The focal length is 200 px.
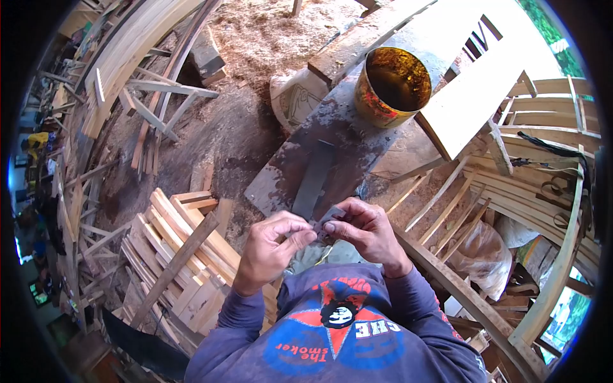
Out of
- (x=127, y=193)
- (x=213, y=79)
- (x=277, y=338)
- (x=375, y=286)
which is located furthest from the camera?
(x=127, y=193)

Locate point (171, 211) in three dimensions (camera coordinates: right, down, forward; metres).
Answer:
(-0.742, 0.083, 0.873)

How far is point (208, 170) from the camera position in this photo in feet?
4.36

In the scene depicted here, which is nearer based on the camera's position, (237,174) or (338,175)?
(338,175)

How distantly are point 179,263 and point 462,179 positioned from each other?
2138mm

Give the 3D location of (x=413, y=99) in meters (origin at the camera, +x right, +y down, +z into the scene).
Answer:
(0.273, -0.251, 0.415)

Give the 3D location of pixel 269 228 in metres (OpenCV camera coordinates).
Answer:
(-0.052, 0.044, 0.260)

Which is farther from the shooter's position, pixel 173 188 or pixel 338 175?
pixel 173 188

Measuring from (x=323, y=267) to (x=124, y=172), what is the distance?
2111 mm

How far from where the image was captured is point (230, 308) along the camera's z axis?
29.8cm

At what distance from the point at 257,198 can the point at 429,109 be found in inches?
23.17

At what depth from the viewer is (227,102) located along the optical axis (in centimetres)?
131.0

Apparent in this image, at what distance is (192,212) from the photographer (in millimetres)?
977

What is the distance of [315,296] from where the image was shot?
1.189 feet

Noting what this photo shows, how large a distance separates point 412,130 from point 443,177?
464 millimetres

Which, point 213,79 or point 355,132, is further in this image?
point 213,79

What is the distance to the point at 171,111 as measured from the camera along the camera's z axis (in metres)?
1.31

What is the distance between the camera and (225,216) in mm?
1357

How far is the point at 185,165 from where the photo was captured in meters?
1.36

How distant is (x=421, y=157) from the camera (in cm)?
132.6

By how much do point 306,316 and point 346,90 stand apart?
551 mm

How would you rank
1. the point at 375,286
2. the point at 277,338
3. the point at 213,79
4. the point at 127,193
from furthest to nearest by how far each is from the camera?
1. the point at 127,193
2. the point at 213,79
3. the point at 375,286
4. the point at 277,338

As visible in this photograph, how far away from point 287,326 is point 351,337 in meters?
0.11
